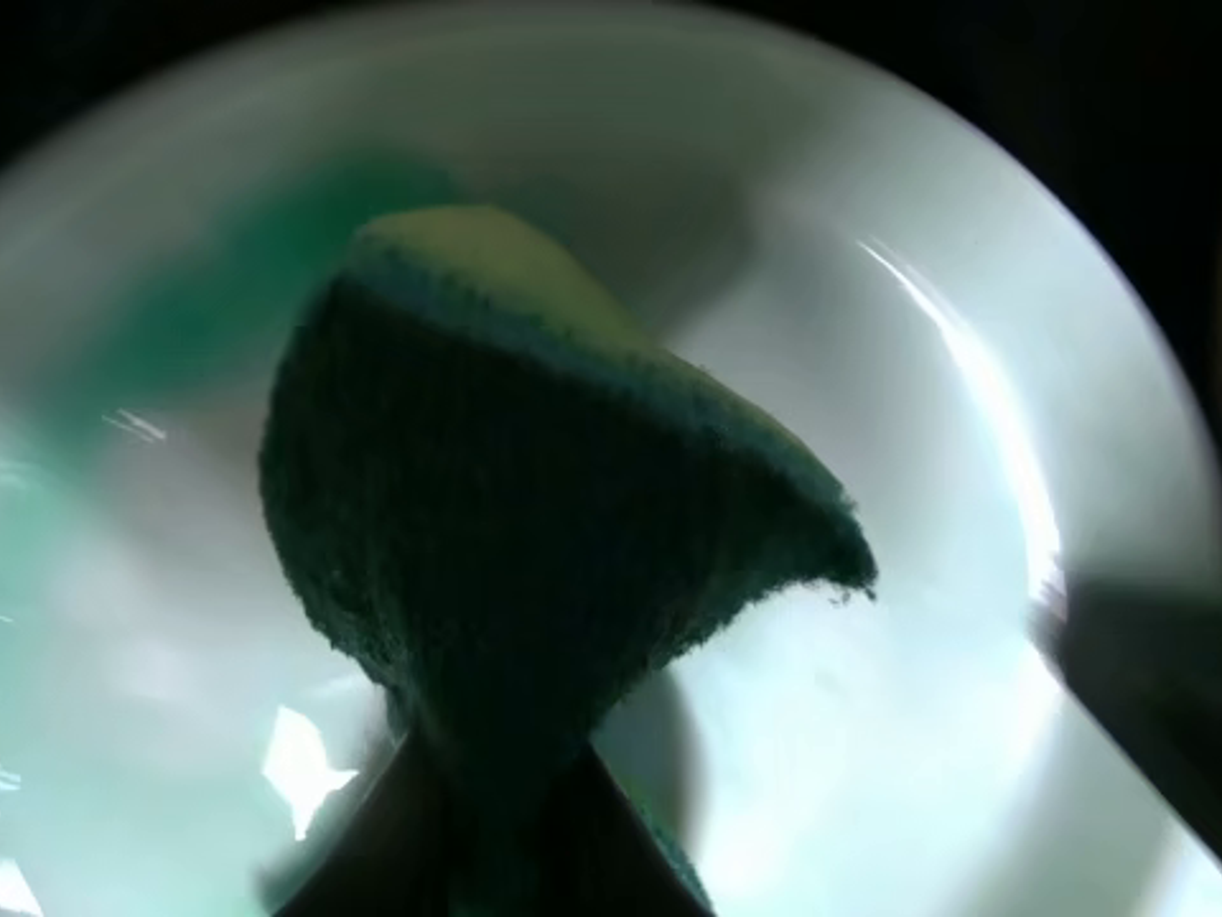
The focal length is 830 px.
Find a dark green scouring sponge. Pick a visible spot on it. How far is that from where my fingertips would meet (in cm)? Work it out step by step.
Where the fingertips would meet: at (486, 752), depth ≈ 9.5 cm
Dark green scouring sponge: at (543, 505), depth ≈ 7.7 cm
Ahead = object depth - fingertip depth = 7.7 - 9.5 = -1.8 cm
Right of the fingertips ≈ 0.5 cm
Down from the fingertips ≈ -2.9 cm
Total distance = sqrt(ahead^2 + right^2 + down^2) = sqrt((-1.8)^2 + 0.5^2 + (-2.9)^2) = 3.4 cm
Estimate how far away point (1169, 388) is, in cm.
12.5
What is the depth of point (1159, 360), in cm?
12.4
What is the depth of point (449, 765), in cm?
8.0
